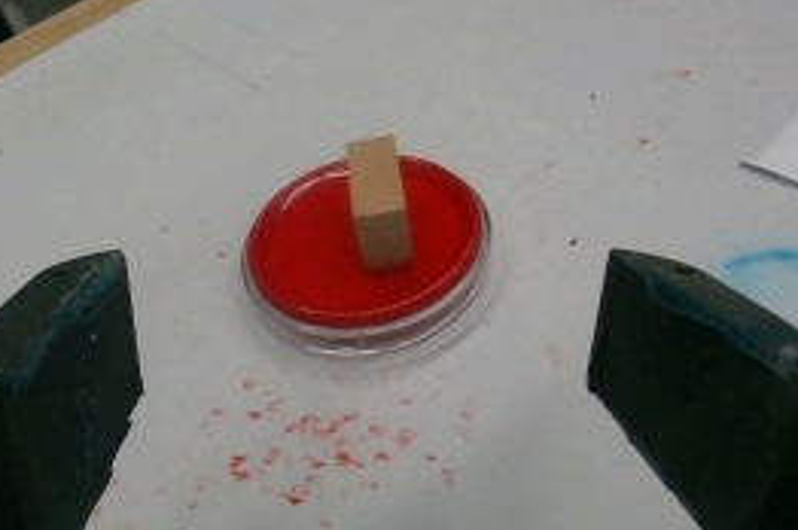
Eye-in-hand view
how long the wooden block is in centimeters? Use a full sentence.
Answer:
Along its longest axis, the wooden block measures 3.8 centimeters.
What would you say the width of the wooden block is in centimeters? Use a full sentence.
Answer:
The wooden block is approximately 1.4 centimeters in width.
